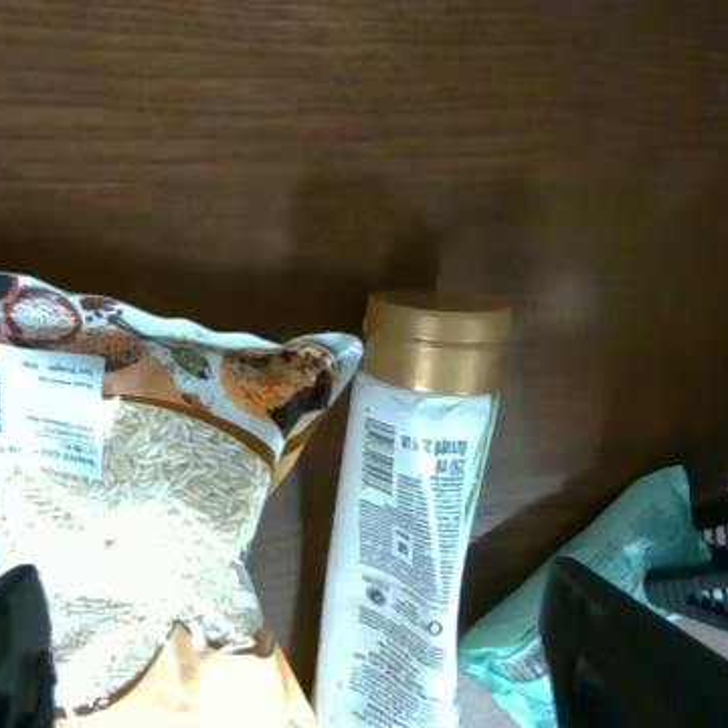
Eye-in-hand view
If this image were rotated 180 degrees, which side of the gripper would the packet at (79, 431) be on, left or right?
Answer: right
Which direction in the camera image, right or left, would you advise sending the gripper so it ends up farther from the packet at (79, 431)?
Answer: right
